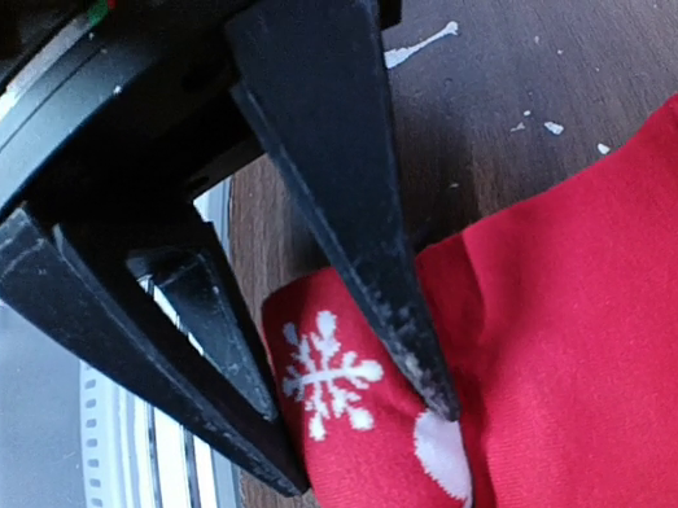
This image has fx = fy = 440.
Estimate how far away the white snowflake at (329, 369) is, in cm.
8.5
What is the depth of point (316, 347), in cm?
8.2
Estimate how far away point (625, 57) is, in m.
0.097
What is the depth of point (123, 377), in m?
0.063
